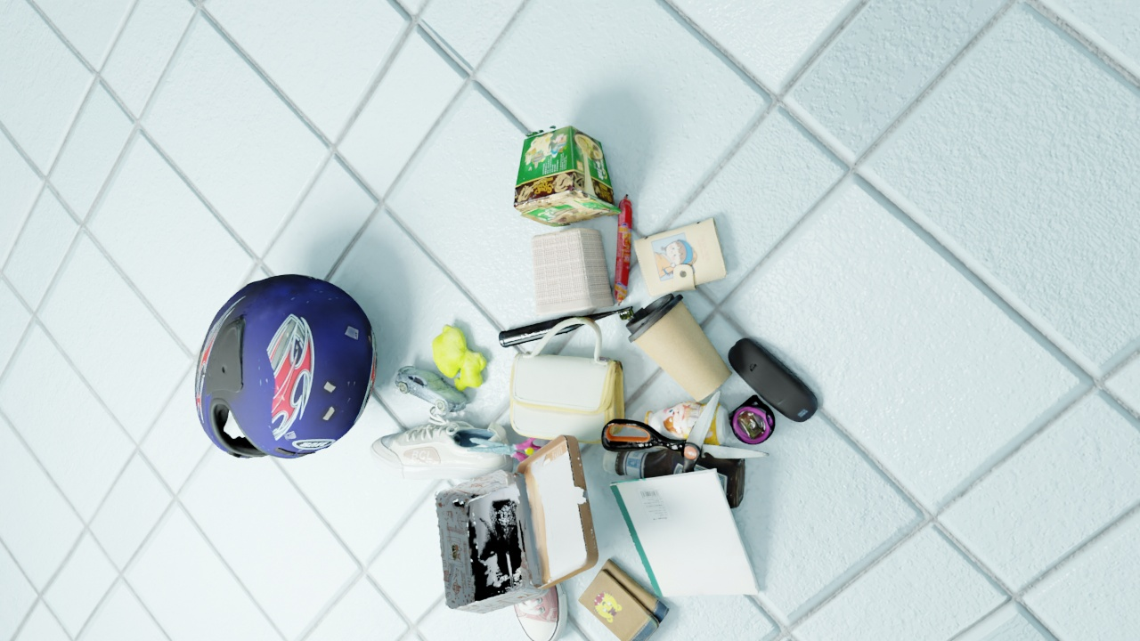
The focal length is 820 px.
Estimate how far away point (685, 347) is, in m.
1.039
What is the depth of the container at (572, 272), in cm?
113.2
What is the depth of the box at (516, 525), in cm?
112.4
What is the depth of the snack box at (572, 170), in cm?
110.9
